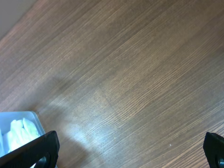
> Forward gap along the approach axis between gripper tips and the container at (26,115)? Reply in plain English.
The approach depth from the fingertips to the container at (26,115) is about 219 mm.
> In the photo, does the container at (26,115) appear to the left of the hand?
yes
